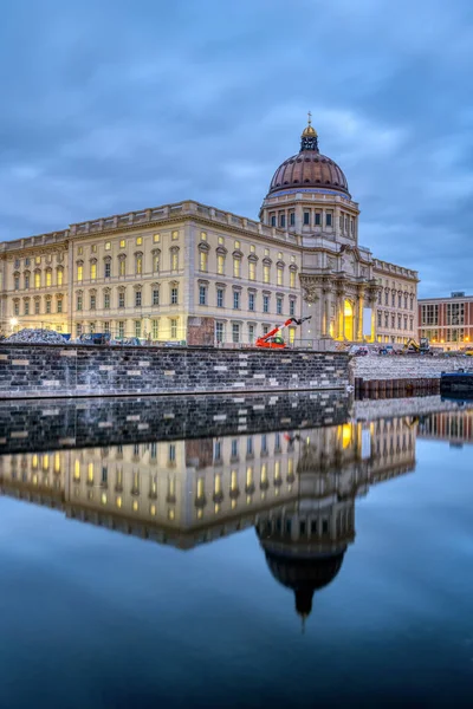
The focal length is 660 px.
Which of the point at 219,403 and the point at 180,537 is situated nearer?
the point at 180,537

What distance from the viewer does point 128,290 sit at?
6969 centimetres

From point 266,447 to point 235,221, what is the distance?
5622cm

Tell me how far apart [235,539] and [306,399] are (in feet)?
101

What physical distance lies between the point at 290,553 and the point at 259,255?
6913 centimetres

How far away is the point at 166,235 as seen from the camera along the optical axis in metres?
66.0

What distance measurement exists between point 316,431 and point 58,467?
10157 mm

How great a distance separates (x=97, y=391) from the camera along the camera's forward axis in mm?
34844

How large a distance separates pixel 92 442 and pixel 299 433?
6769mm

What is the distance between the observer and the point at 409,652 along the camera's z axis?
5102mm

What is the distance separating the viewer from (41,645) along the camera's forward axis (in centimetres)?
508

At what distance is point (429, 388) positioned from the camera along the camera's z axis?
69.9 metres

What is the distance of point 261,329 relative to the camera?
74.7 metres

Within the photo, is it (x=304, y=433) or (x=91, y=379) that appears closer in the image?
(x=304, y=433)

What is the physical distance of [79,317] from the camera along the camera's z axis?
7431 cm

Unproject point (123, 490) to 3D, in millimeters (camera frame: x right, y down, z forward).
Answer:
(-1866, 2257, 10859)

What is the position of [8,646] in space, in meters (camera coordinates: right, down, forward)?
(-1.75, 2.25, 5.06)

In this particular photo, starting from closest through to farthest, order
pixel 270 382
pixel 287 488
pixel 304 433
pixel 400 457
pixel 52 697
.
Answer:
pixel 52 697, pixel 287 488, pixel 400 457, pixel 304 433, pixel 270 382

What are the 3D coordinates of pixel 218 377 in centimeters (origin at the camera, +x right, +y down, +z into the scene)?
(-114, 143, 4075)

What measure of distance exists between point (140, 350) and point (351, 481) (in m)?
24.9

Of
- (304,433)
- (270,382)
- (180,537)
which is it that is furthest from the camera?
(270,382)

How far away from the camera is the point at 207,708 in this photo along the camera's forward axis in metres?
4.31

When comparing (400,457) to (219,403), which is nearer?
(400,457)
